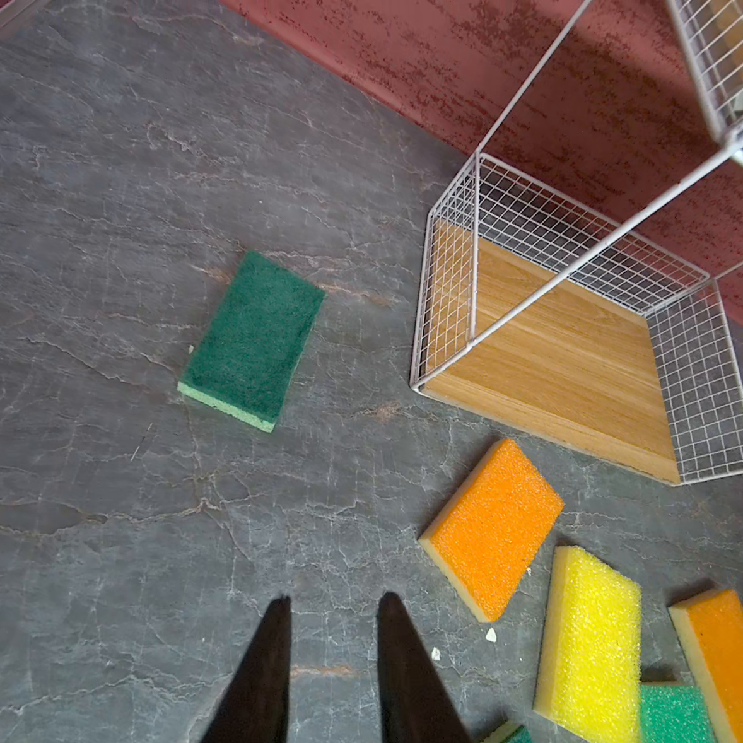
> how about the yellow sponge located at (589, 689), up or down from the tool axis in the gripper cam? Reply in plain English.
To point straight at the yellow sponge located at (589, 689), the robot's hand shifts in its camera picture down.
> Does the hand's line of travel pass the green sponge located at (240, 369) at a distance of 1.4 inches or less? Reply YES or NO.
NO
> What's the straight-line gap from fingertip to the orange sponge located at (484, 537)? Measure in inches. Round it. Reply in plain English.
Measured at the fingertips, my distance to the orange sponge located at (484, 537) is 10 inches.
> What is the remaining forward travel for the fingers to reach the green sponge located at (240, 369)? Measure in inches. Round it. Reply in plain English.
The forward distance from the fingertips along the gripper's axis to the green sponge located at (240, 369) is 8 inches.
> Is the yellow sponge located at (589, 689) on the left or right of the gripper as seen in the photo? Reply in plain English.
The yellow sponge located at (589, 689) is positioned to the gripper's right.
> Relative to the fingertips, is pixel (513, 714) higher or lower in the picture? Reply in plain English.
In the picture, pixel (513, 714) appears lower than the fingertips.
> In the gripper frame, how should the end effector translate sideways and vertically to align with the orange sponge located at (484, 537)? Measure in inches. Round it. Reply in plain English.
To center the orange sponge located at (484, 537) on the tool axis, the gripper moves 4 inches right and 6 inches down.
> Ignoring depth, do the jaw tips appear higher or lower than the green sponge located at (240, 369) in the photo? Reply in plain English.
In the photo, the jaw tips appear lower than the green sponge located at (240, 369).
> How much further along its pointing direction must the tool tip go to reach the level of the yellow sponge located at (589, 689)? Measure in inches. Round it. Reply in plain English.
Measured along the approach axis, the fingertips are short of the yellow sponge located at (589, 689) by 4 inches.
